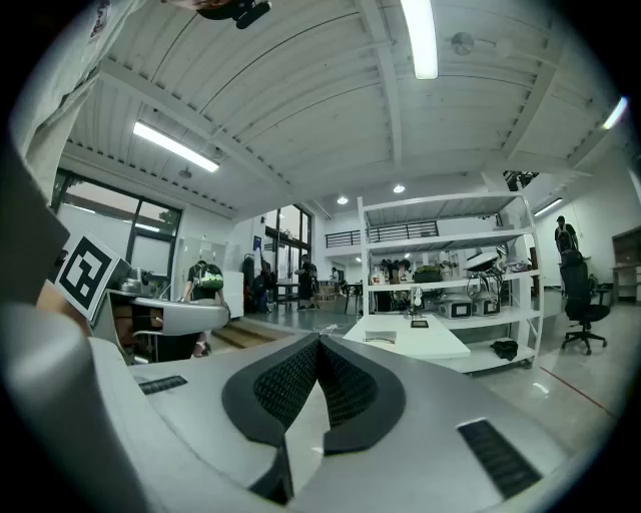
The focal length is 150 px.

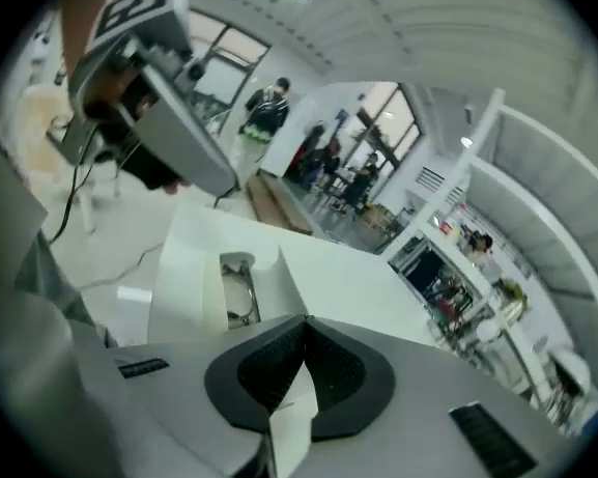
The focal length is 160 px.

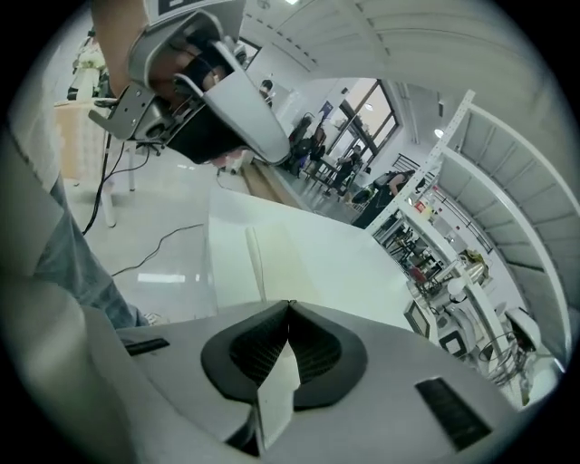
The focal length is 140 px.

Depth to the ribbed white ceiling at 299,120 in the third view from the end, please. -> Estimated at 140 centimeters.
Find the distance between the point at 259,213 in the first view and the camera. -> Its depth is about 323 centimeters.
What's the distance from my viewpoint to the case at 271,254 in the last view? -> About 19 centimeters from the camera.
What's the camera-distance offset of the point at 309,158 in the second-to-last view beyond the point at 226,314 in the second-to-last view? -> Around 289 centimeters, I think.
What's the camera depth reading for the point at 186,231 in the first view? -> Approximately 254 centimeters.
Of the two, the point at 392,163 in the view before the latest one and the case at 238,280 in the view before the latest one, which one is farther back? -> That would be the point at 392,163 in the view before the latest one.
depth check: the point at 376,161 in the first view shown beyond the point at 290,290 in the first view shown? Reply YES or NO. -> NO
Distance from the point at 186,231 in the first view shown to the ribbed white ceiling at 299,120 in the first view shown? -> About 299 centimeters, straight-line.
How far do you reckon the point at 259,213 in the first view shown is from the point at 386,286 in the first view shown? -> Best guess: 302 centimeters.
